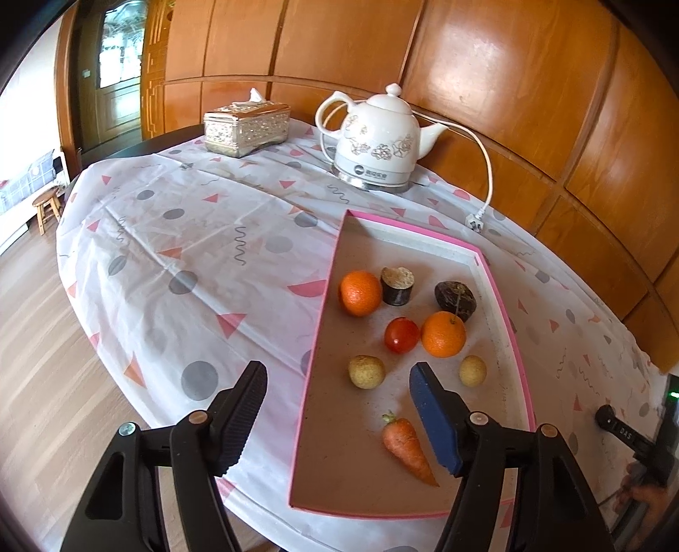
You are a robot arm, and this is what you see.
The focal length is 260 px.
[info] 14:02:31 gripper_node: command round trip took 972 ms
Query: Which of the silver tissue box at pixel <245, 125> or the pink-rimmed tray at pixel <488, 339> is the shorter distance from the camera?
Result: The pink-rimmed tray
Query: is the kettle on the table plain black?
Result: no, it's white with a floral pattern
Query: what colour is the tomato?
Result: the tomato is red.
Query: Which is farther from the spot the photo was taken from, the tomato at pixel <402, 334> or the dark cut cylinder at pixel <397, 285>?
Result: The dark cut cylinder
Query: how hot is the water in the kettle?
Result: i can't tell the water's temperature from a photo.
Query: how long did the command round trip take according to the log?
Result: the log says it took 972 ms.
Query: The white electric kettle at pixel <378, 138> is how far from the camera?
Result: 0.358 meters
